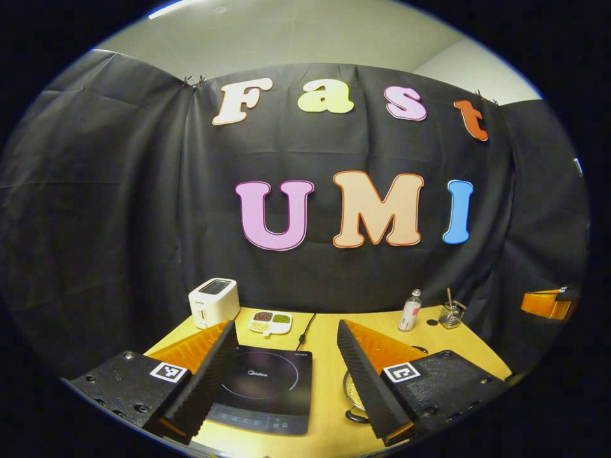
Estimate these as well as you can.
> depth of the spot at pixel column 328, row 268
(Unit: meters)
Around 0.739 m
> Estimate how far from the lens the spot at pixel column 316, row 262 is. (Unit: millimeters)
Around 741 mm
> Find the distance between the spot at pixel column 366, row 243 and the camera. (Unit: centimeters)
Around 70.1 cm
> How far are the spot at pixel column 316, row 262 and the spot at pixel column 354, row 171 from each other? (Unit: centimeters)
Around 39.5 cm
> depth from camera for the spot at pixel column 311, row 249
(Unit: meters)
Around 0.736 m
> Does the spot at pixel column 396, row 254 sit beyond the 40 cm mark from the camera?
Yep
